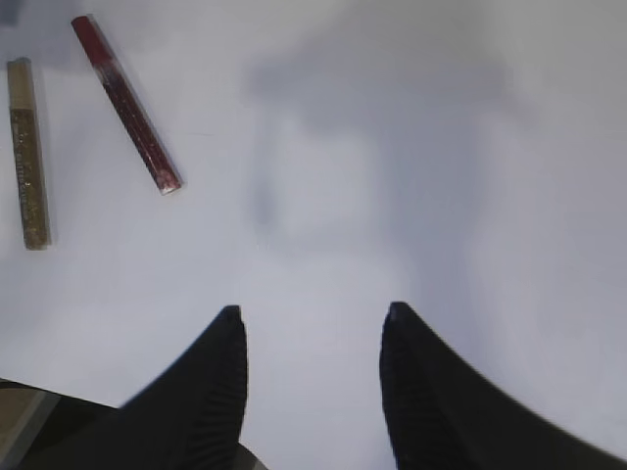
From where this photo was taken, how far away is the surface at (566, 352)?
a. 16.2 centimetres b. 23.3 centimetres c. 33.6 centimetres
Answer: c
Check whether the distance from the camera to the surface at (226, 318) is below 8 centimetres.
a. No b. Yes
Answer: a
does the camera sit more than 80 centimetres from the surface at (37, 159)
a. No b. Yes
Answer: a
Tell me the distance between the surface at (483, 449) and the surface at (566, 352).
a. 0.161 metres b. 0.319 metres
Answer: b
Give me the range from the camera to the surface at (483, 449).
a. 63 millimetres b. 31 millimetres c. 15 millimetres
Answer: a
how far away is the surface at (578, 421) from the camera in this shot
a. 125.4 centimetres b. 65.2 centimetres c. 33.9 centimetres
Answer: c
